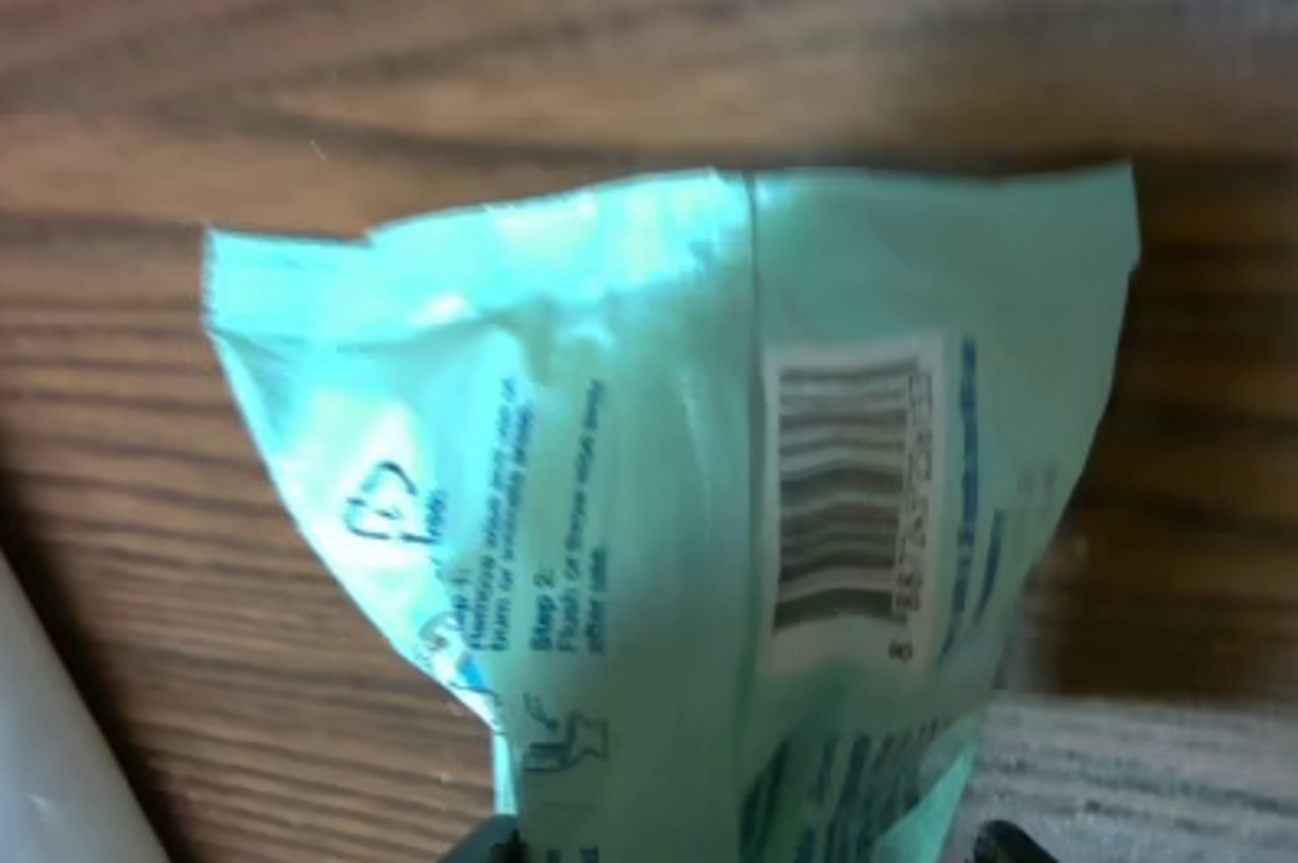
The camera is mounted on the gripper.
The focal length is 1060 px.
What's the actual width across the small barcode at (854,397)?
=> 13 mm
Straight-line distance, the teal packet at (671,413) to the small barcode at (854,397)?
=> 15 mm
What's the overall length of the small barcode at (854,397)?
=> 21 mm
